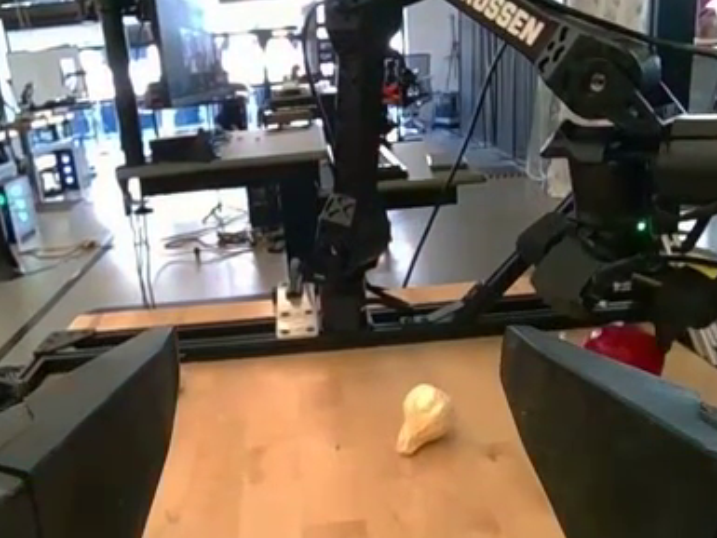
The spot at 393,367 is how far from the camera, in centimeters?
Approximately 67.0 centimeters.
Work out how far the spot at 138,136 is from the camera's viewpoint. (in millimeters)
About 1284 millimeters from the camera.
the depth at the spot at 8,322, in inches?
About 117.8 inches.
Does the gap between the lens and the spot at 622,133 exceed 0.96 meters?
No
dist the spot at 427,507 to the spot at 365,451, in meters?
Looks like 0.085 meters.
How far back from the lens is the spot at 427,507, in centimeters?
Its depth is about 46.3 centimeters.
